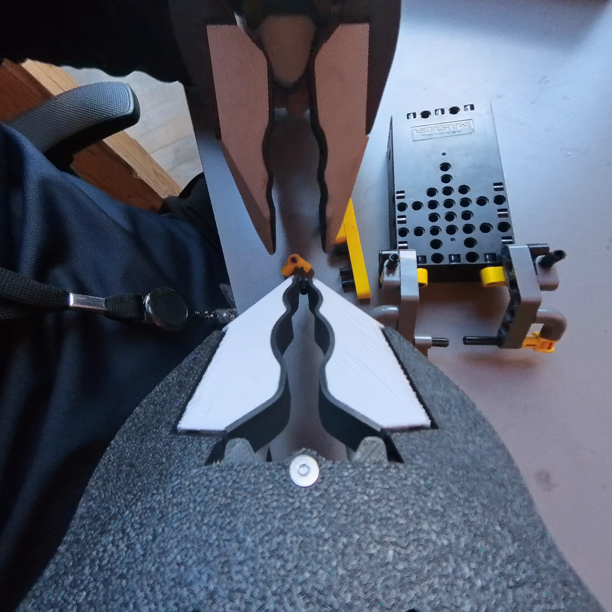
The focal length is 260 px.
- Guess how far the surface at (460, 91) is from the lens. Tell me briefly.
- From where the picture was taken, the surface at (460, 91) is about 7.4 in away.
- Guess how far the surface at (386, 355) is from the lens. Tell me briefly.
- From where the picture was taken, the surface at (386, 355) is about 3.3 in away.
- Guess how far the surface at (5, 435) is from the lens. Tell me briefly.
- From where the picture was taken, the surface at (5, 435) is about 4.8 in away.
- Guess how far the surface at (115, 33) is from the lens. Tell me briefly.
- From where the picture was taken, the surface at (115, 33) is about 7.9 in away.
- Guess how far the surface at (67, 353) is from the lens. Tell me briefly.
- From where the picture was taken, the surface at (67, 353) is about 5.7 in away.
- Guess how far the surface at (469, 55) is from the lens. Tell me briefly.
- From where the picture was taken, the surface at (469, 55) is about 7.6 in away.
